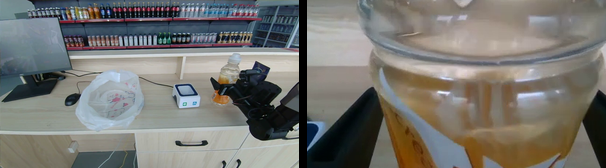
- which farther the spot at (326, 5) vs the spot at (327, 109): The spot at (326, 5).
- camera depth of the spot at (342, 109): 30.9 centimetres.
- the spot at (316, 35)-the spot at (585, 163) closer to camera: The spot at (585, 163).
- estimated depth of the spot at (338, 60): 44.4 centimetres.
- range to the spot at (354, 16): 40.0 centimetres.
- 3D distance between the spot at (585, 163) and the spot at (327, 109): 30.1 centimetres.
